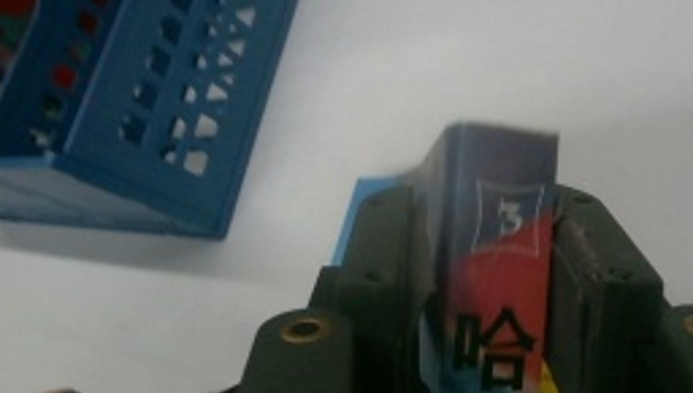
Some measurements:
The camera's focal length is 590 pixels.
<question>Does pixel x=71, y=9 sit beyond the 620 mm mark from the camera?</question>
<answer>no</answer>
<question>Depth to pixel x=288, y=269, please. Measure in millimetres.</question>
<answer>It's 283 mm away.</answer>
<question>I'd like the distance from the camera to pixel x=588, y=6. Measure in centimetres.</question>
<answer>Estimated at 23.6 cm.</answer>
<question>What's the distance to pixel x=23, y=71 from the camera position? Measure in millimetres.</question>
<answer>318 mm from the camera.</answer>
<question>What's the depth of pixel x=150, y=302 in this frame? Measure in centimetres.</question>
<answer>33.4 cm or so.</answer>
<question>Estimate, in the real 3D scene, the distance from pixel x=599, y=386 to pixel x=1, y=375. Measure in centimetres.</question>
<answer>40.9 cm</answer>
